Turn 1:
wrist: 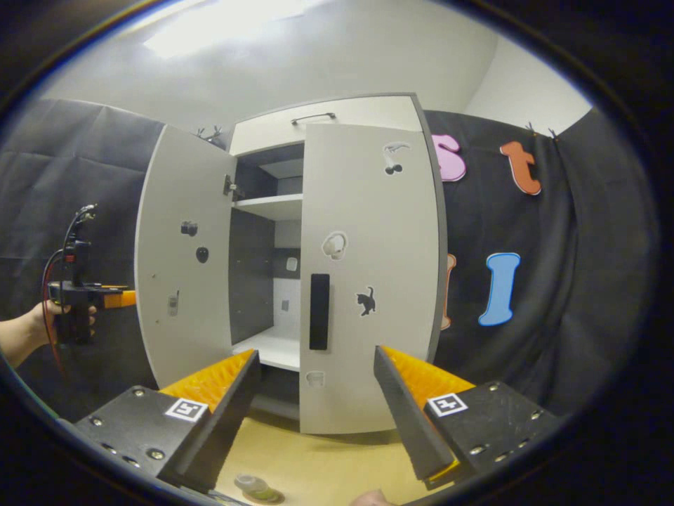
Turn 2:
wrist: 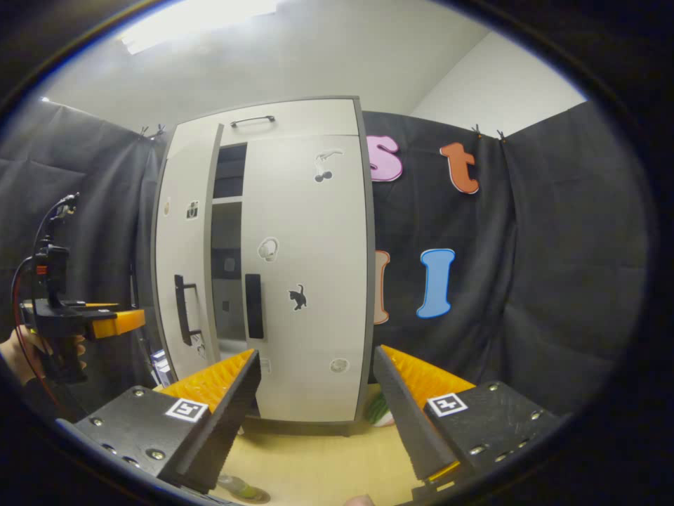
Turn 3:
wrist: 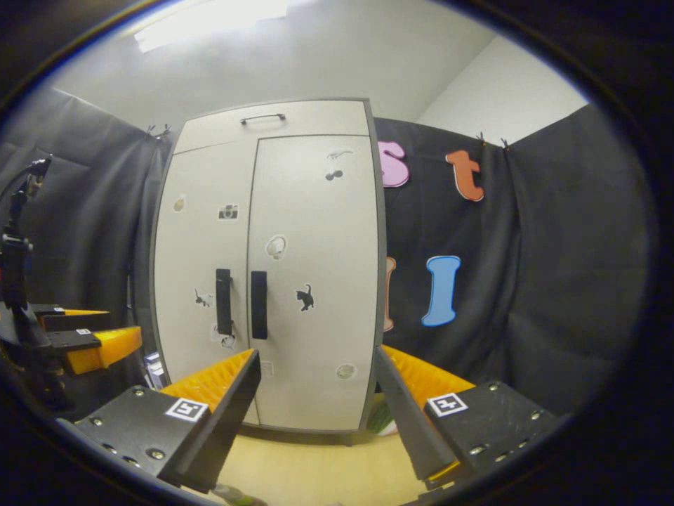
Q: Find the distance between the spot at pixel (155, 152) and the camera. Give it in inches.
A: 28.2 in
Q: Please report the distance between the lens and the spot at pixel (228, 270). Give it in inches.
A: 16.5 in
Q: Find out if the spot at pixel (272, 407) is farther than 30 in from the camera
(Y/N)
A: N
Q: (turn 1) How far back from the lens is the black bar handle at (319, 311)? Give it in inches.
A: 13.0 in
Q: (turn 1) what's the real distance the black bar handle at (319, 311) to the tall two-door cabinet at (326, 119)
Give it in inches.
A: 19.7 in
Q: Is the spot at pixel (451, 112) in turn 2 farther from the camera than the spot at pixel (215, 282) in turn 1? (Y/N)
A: Y
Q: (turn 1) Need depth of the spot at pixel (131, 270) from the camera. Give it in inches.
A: 23.7 in
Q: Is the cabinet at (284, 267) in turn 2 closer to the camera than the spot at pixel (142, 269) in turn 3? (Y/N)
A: Y
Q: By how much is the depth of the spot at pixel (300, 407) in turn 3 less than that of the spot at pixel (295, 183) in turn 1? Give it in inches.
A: 13.9 in
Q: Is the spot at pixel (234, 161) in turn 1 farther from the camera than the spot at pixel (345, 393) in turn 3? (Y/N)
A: Y
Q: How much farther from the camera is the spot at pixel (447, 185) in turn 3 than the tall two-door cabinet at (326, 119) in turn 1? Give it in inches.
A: 14.0 in
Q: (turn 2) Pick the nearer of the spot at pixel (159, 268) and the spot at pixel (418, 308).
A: the spot at pixel (159, 268)
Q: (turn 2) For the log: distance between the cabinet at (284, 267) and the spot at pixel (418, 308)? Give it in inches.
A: 24.8 in
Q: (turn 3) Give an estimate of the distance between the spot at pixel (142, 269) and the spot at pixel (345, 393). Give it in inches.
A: 35.7 in
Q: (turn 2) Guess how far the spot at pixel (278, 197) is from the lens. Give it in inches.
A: 17.9 in
